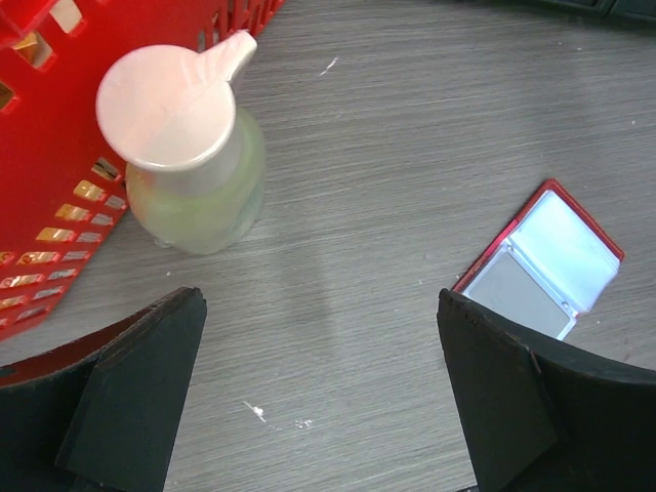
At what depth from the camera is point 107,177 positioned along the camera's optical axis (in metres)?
0.228

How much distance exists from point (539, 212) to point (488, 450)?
12.06 inches

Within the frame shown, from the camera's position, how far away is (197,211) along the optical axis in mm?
194

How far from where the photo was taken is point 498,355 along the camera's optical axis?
0.318ft

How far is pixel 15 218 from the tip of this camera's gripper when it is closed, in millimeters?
135

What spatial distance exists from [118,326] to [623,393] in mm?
105

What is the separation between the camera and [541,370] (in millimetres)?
78

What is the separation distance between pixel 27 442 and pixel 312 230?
27.6 cm

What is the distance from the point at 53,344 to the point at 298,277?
0.186 metres

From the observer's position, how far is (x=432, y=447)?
0.329 meters

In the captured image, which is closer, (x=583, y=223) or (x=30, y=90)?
(x=30, y=90)

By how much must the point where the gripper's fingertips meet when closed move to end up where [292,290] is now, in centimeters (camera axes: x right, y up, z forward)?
(-2.6, -1.6, 17.4)

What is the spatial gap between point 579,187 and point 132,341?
0.410 m

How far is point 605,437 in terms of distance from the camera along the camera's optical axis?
0.061 meters

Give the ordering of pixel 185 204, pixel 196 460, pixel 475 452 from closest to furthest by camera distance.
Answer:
pixel 475 452
pixel 185 204
pixel 196 460

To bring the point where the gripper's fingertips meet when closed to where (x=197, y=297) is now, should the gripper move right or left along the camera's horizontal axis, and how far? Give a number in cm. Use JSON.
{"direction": "left", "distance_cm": 4.2}

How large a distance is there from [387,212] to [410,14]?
18.8 centimetres

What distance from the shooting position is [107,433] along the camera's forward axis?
0.082 m

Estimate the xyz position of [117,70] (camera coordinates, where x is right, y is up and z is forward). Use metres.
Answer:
(-0.073, 0.062, 0.138)

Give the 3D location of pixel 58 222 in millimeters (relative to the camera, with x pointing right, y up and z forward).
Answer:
(-142, 13, 209)

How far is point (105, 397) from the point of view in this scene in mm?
82

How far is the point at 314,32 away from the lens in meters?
0.350

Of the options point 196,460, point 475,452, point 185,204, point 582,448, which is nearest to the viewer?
point 582,448

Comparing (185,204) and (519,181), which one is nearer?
(185,204)

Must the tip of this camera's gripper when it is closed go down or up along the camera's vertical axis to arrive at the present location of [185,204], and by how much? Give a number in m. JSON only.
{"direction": "up", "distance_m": 0.038}

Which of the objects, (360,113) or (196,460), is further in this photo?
(360,113)

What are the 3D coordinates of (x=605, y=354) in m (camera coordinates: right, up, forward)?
(0.253, -0.097, 0.365)
